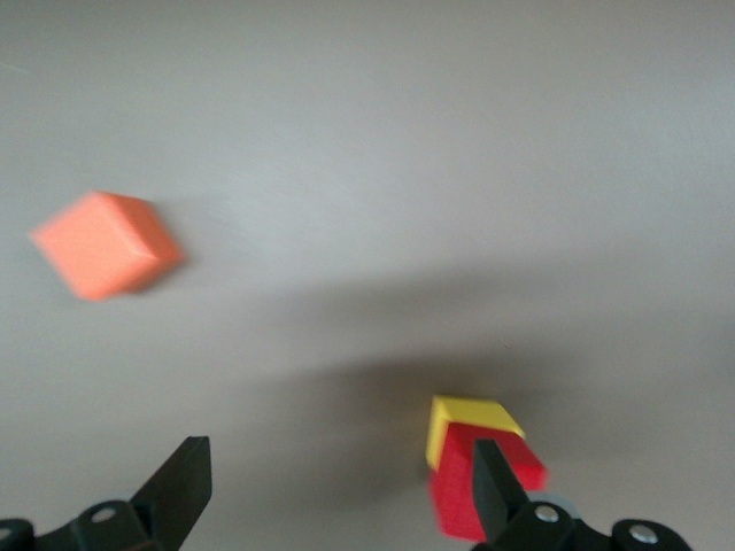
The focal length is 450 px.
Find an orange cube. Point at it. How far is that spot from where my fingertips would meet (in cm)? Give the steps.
Where the fingertips would meet: at (343, 448), depth ≈ 16.4 cm
Orange cube: at (106, 243), depth ≈ 26.5 cm
Forward = object depth - fingertip depth = 26.5 - 16.4 = 10.1 cm
Right of the fingertips ≈ -14.9 cm
Down from the fingertips ≈ -8.4 cm
Total distance = √(forward² + right² + down²) = √(10.1² + (-14.9)² + (-8.4)²) = 19.9 cm
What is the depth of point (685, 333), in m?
0.337
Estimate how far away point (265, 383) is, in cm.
33.1
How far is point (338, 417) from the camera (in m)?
0.336
